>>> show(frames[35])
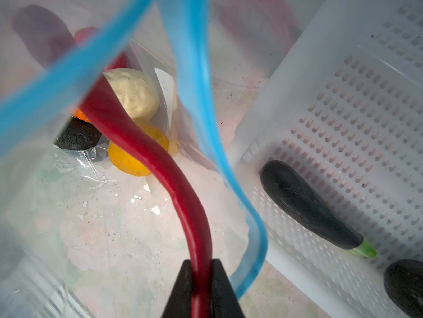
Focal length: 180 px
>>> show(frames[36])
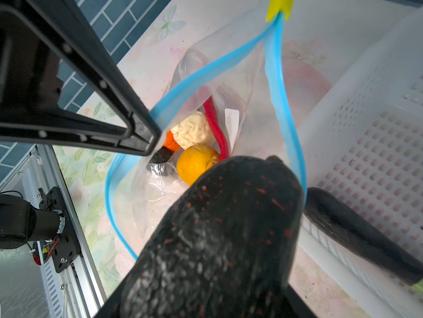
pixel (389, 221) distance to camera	24 cm
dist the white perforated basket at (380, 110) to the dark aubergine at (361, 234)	18 cm
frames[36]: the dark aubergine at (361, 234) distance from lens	21 cm
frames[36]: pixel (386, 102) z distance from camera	28 cm
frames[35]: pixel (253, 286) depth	26 cm
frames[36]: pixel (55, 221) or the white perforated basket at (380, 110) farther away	pixel (55, 221)
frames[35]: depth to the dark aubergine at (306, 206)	21 cm
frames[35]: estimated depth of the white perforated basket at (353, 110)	23 cm
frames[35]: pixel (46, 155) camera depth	30 cm
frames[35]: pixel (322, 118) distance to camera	24 cm
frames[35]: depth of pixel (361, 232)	24 cm
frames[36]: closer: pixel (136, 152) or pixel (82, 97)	pixel (136, 152)
